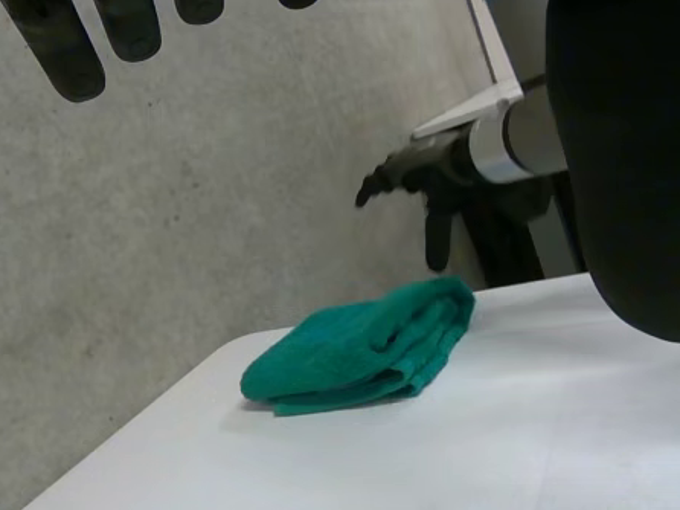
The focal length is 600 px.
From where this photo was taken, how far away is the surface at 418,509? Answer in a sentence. It's about 40.5 cm away.
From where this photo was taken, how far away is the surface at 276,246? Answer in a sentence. It's about 110.8 cm away.
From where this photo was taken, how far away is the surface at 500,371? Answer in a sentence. It's about 53.7 cm away.
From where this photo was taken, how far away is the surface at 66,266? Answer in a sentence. It's about 73.5 cm away.
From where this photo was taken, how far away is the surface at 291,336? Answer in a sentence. It's about 68.1 cm away.
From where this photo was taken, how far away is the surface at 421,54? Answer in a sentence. It's about 196.3 cm away.
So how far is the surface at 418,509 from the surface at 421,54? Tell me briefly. About 177.9 cm, straight-line.
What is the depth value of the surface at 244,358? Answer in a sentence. The camera is 83.5 cm from the surface at 244,358.
